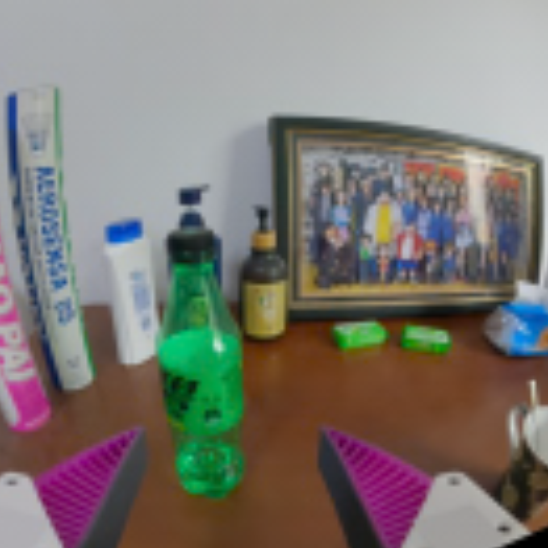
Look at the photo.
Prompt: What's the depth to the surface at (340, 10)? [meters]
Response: ~0.551 m

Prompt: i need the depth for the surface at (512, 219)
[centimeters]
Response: ~66.2 cm

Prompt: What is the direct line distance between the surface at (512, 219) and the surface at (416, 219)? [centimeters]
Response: ~26.0 cm

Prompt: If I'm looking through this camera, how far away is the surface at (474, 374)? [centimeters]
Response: ~48.8 cm

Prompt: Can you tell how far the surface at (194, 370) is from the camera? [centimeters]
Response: ~24.0 cm

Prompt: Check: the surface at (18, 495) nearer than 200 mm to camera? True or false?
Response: True

